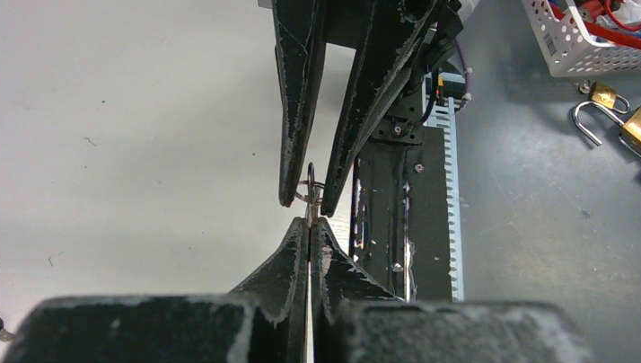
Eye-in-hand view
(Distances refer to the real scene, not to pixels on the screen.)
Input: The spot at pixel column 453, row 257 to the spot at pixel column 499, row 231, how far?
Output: 7.0 centimetres or so.
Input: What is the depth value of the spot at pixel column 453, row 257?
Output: Maybe 44.8 centimetres.
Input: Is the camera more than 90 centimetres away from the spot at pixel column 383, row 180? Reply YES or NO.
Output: NO
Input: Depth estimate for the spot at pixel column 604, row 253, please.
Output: It's roughly 47.6 centimetres from the lens.
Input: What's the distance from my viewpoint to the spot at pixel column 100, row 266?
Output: 39.4 centimetres.
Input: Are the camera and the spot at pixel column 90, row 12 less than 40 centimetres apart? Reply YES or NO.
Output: NO
